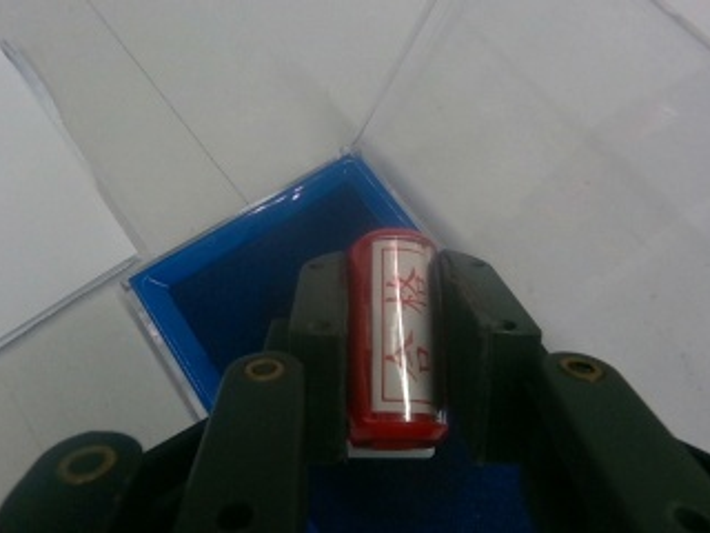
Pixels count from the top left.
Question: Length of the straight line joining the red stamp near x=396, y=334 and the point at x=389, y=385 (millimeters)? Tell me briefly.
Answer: The red stamp near x=396, y=334 and the point at x=389, y=385 sit about 10 millimeters from each other.

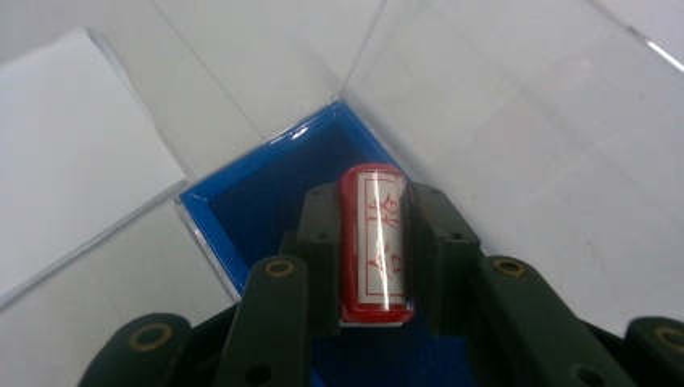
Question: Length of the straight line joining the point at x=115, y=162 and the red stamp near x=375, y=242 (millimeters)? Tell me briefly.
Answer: The point at x=115, y=162 and the red stamp near x=375, y=242 sit about 134 millimeters from each other.

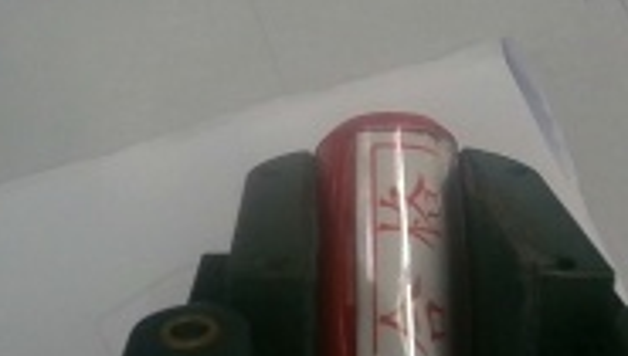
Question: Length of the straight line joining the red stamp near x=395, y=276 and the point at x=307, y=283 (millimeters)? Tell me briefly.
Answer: The red stamp near x=395, y=276 and the point at x=307, y=283 sit about 19 millimeters from each other.

